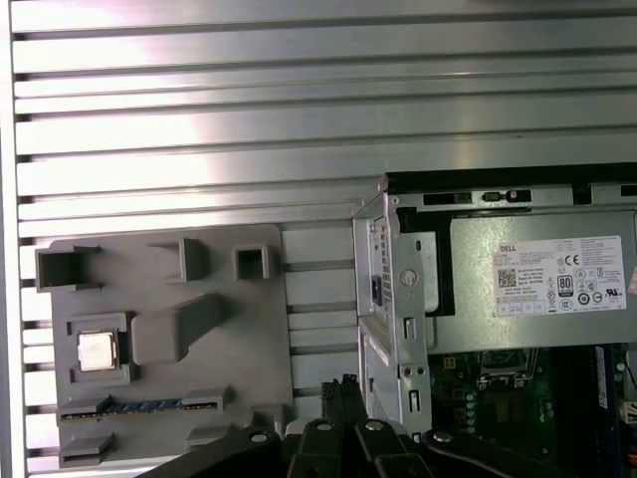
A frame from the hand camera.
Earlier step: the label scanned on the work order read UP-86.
### camera to the spot at 399,375 distance pls
Maybe 206 millimetres.

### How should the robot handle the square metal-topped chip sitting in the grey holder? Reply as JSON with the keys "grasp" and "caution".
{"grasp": "hold it lightly by its opposite edges", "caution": "do not touch the contacts on its underside or squeeze it hard"}

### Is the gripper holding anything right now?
No, the gripper does not appear to be holding anything.

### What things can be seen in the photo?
There is an open Dell computer case with a power supply and a green circuit board, a grey holder with a chip and a memory stick in it, a ridged metal surface, and a black gripper.

### Depth reading at the memory stick at 150,404?
Somewhere near 352 millimetres.

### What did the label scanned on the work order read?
The work order label read UP-86.

